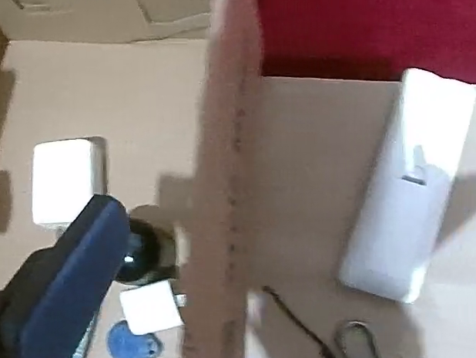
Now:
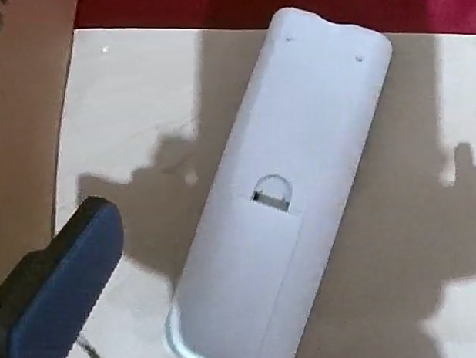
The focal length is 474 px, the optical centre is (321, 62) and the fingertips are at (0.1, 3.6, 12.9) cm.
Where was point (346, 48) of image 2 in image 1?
[452, 93]
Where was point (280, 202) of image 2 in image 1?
[420, 181]
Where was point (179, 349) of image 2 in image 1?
[346, 283]
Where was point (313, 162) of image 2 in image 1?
[436, 159]
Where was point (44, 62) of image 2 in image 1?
[253, 99]
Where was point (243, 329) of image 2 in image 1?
[393, 263]
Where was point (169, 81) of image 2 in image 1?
[331, 113]
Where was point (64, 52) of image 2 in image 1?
[258, 93]
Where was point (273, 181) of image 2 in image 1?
[415, 169]
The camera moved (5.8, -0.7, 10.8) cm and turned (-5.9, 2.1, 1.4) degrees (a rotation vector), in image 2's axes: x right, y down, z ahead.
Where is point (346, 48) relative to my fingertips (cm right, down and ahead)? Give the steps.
In image 1: (452, 93)
Lens distortion: small
With the camera's turn undone = (452, 93) rotated by (5.9, -2.1, -1.4) degrees = (433, 41)
Parallax in x = 433 - 346 = 87 px
Pixels from centre = 433 - 321 = 112 px
Depth = (focal length * move right - pixels from centre * move ahead) / parallax = (474 * 5.8 - 112 * 10.8) / 87 = (2749.2 - 1209.6) / 87 = 1539.6 / 87 = 17.7 cm
Right of the camera = (x - centre x) * depth / focal length = (346 - 321) * 17.7 / 474 = 0.9 cm
Down from the camera = (y - centre y) * depth / focal length = (48 - 62) * 17.7 / 474 = -0.5 cm
From the fingertips = (right, down, depth) - fingertips = (0.9, -0.5, 17.7) - (0.1, 3.6, 12.9) = (0.8, -4.1, 4.8) cm
Between the fingers? no
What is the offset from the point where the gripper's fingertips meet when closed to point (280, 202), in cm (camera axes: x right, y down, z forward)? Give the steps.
In image 1: (420, 181)
Lens distortion: small
With the camera's turn undone = (420, 181) rotated by (5.9, -2.1, -1.4) degrees = (402, 127)
Parallax in x = 402 - 280 = 122 px
Pixels from centre = 402 - 321 = 81 px
Depth = (focal length * move right - pixels from centre * move ahead) / parallax = (474 * 5.8 - 81 * 10.8) / 122 = (2749.2 - 874.8) / 122 = 1874.4 / 122 = 15.4 cm
Right of the camera ≈ -1.4 cm
Down from the camera ≈ 4.7 cm
From the fingertips = (right, down, depth) - fingertips = (-1.4, 4.7, 15.4) - (0.1, 3.6, 12.9) = (-1.5, 1.1, 2.5) cm
Between the fingers? no
